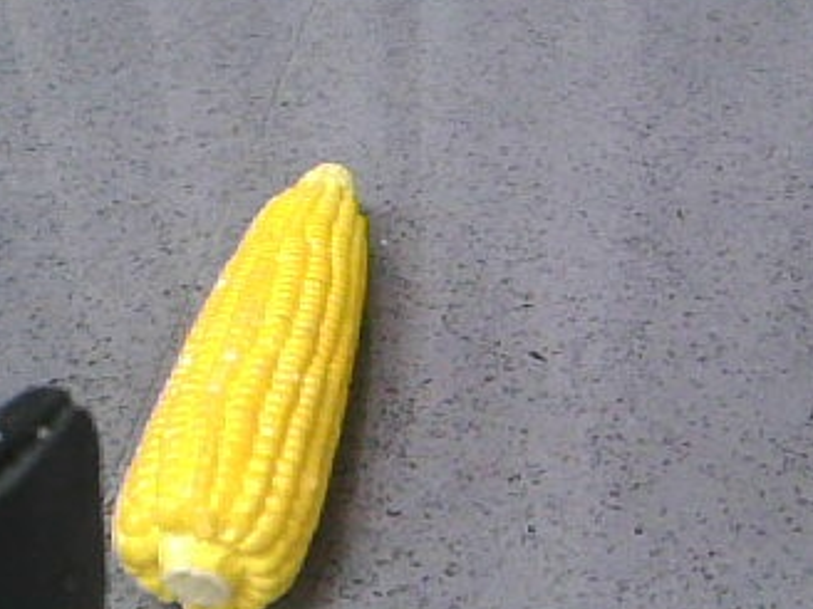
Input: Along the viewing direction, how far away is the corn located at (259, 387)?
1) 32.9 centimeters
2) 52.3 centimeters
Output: 1
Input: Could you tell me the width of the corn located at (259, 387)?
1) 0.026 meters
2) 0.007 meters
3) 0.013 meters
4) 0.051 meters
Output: 4
